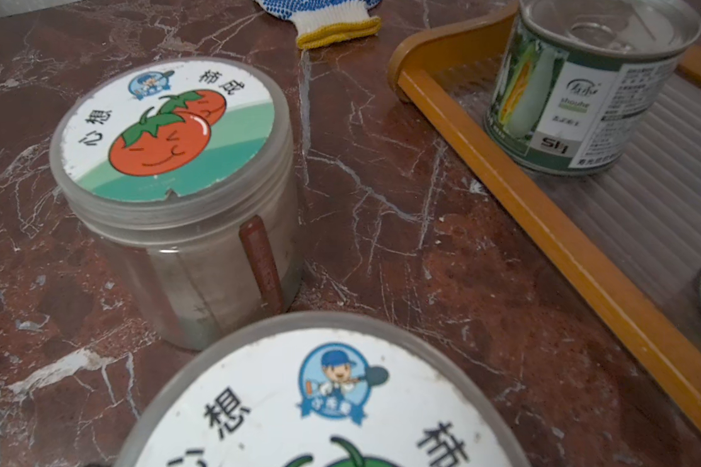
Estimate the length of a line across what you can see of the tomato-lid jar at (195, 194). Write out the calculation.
Actual size ≈ 6.8 cm
Edges: (103, 238), (292, 150)
Apparent size = √((292 − 103)² + (238 − 150)²) = 208 px
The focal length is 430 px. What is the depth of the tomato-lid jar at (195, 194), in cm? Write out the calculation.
Distance = focal length × actual size ÷ apparent size = 430 × 6.8 ÷ 208 = 14.1 cm
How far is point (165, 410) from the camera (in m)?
0.082
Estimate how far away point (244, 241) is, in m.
0.148
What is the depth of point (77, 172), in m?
0.138
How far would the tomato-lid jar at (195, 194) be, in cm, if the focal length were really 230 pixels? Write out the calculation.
Distance = focal length × actual size ÷ apparent size = 230 × 6.8 ÷ 208 = 7.5 cm
